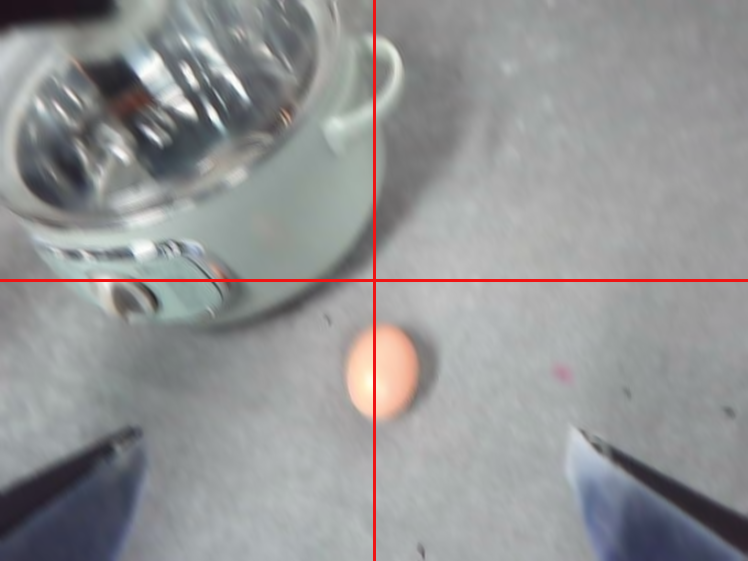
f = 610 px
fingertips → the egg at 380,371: 0.23 m
